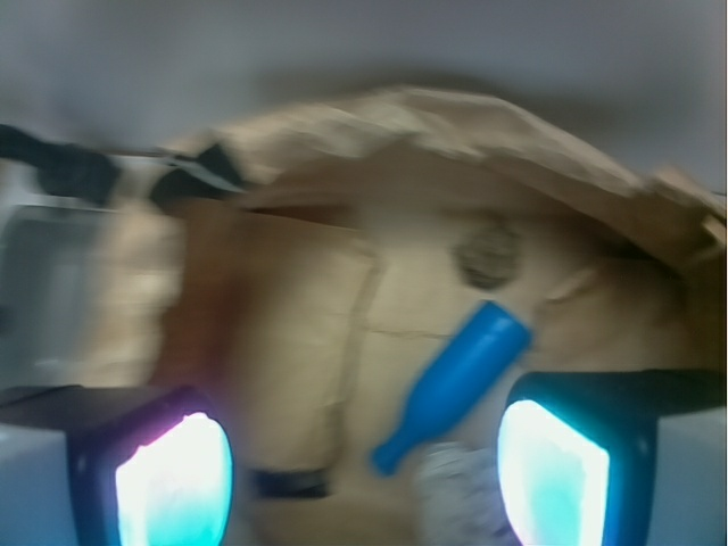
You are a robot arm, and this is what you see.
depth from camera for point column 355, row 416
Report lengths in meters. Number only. 0.214
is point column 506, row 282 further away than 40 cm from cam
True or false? False
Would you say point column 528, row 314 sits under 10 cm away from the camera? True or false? False
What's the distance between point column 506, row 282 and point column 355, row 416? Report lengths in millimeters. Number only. 113
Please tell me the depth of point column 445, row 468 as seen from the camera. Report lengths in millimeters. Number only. 182
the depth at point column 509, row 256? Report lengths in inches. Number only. 7.9
